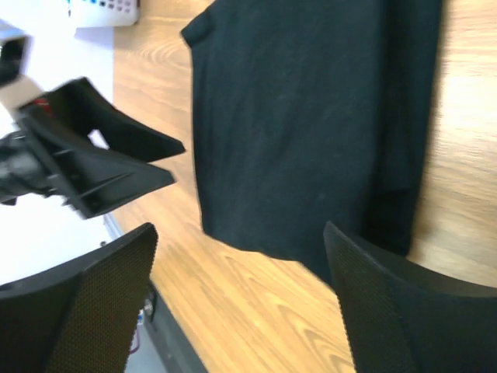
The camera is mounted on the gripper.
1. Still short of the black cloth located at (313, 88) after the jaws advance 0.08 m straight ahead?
yes
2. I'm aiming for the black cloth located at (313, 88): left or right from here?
right
